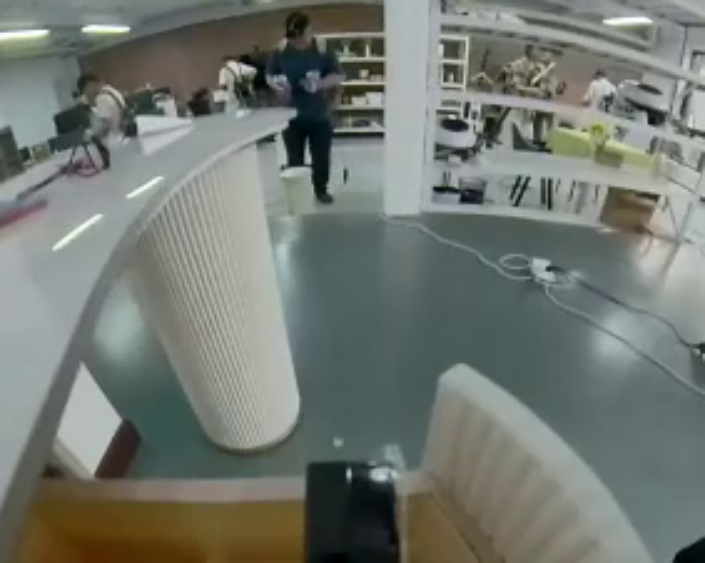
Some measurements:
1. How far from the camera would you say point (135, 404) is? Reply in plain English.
About 3.5 ft.
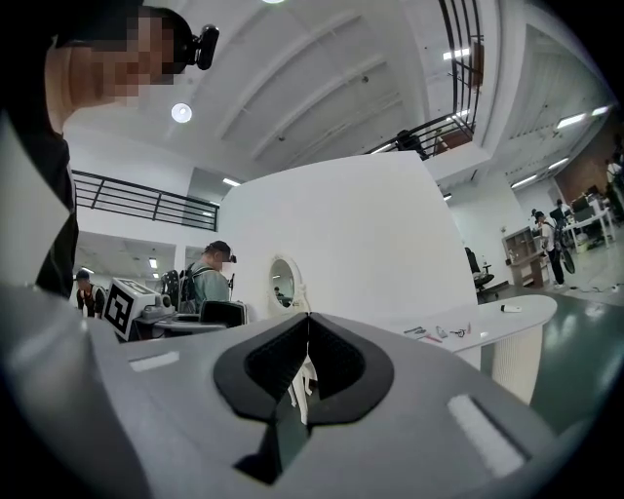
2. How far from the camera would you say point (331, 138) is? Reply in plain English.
About 16.1 ft.
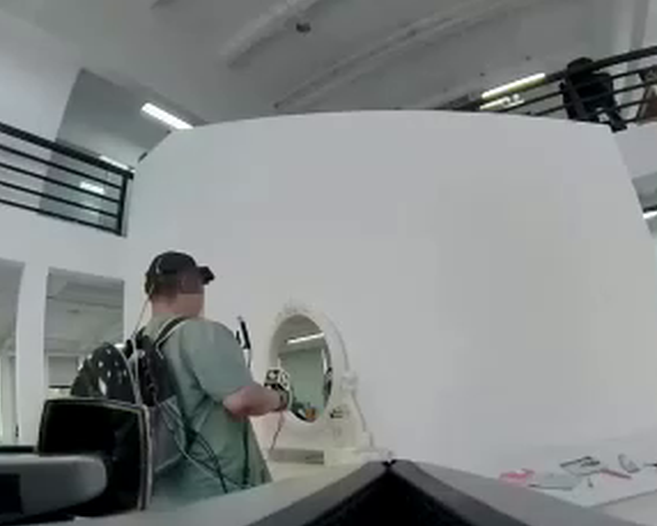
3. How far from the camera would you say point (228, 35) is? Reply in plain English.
About 17.1 ft.
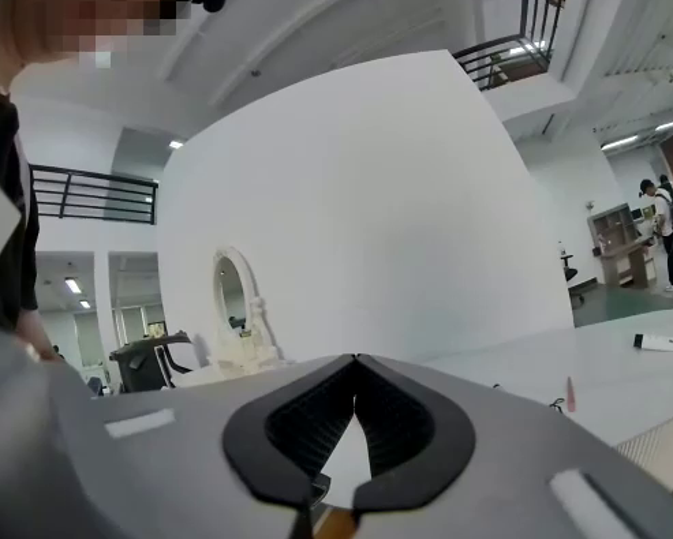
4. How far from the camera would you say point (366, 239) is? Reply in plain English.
About 2.8 ft.
